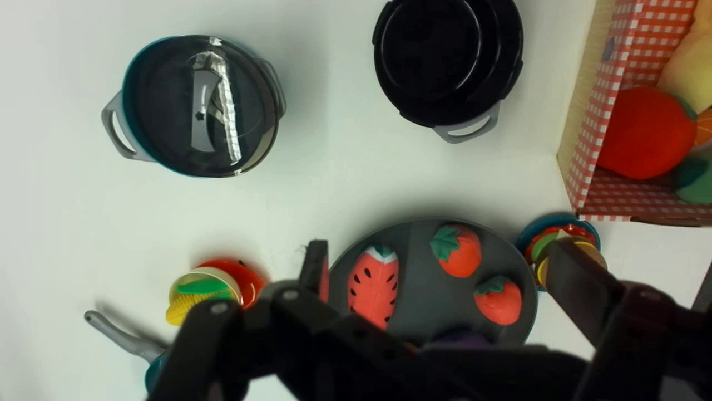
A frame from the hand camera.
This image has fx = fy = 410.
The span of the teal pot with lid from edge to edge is 12.3 cm.
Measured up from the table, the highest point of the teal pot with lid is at 9.7 cm.
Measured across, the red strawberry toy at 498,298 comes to 4.8 cm.
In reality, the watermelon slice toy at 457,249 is 5.5 cm wide.
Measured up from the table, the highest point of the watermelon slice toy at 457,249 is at 5.4 cm.
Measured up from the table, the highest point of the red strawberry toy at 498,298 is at 5.4 cm.
